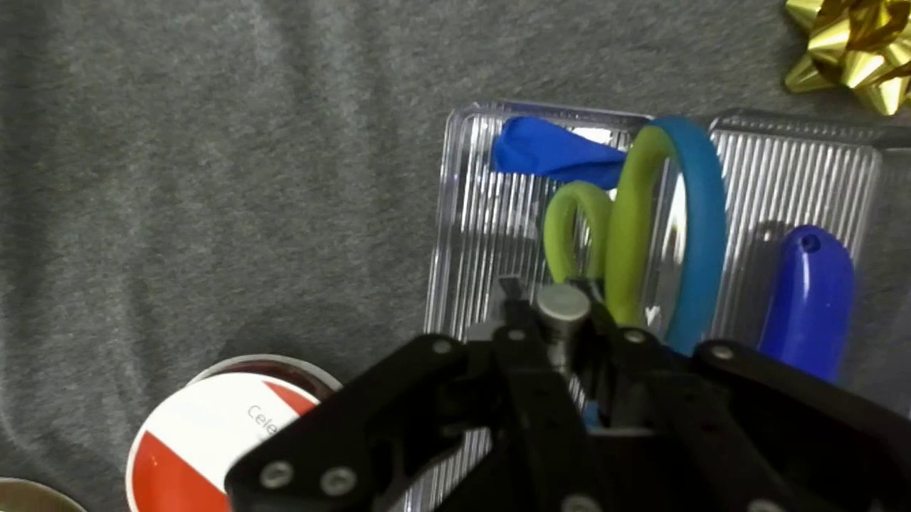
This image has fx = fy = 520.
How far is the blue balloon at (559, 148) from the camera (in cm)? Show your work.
Real size: about 2.2 cm
Endpoints: (554, 180), (563, 128)
Size in pixels = sqrt((563 - 554)^2 + (180 - 128)^2) = 53 px
Distance = focal length * real size / size in pixels = 520 * 2.2 / 53 = 21.6 cm
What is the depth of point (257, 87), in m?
0.22
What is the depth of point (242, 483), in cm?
7.9
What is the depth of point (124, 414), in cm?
24.4
